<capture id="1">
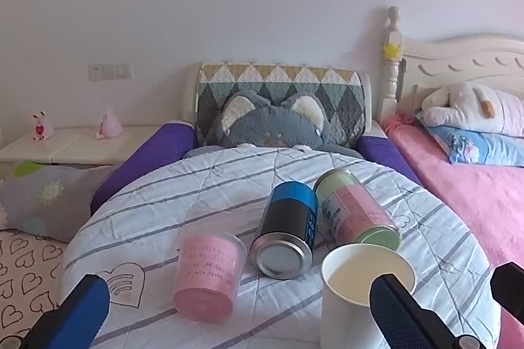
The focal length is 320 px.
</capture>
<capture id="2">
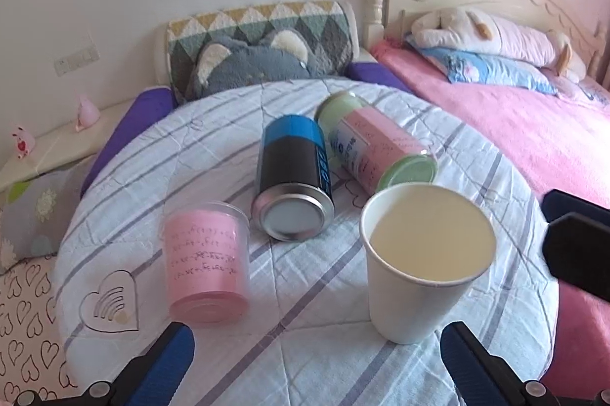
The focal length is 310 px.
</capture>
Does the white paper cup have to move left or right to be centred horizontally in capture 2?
left

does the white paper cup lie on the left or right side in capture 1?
right

